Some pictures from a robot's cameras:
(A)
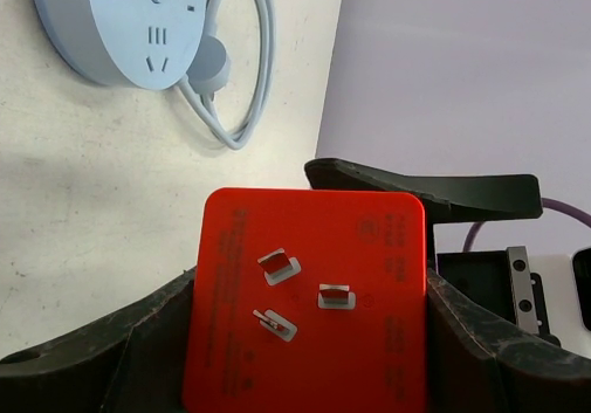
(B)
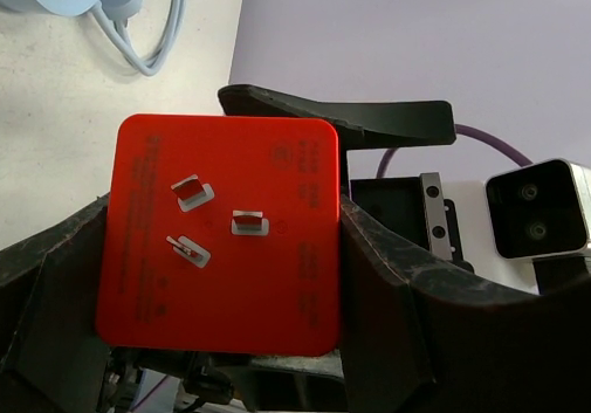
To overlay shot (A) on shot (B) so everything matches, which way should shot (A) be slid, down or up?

up

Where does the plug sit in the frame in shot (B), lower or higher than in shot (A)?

higher

